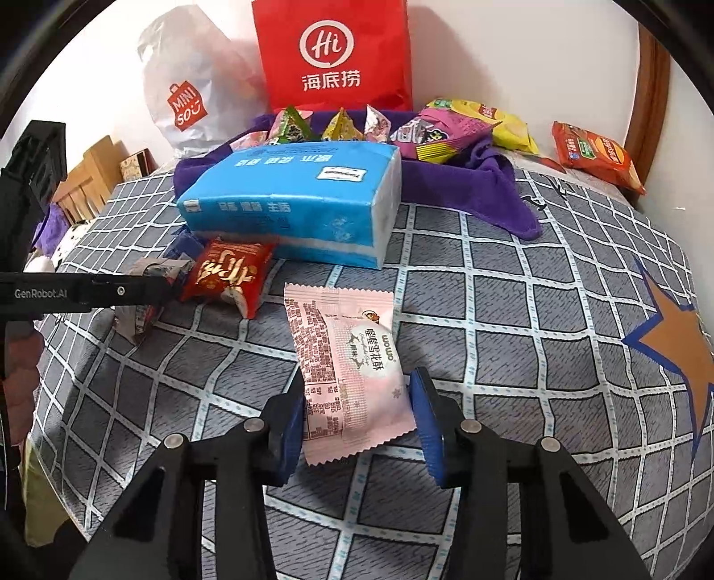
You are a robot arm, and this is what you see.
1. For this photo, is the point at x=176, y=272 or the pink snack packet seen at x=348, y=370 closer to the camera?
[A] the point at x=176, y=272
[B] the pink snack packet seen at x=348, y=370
[B] the pink snack packet seen at x=348, y=370
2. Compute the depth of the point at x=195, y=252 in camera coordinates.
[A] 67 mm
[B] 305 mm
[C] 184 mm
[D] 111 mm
[C] 184 mm
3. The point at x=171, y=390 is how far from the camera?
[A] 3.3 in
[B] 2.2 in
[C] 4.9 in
[C] 4.9 in
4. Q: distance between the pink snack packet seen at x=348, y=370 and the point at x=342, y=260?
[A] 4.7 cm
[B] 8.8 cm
[B] 8.8 cm
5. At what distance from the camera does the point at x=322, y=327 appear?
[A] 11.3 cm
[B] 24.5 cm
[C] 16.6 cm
[A] 11.3 cm
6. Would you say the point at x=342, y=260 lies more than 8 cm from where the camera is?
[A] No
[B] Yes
[B] Yes
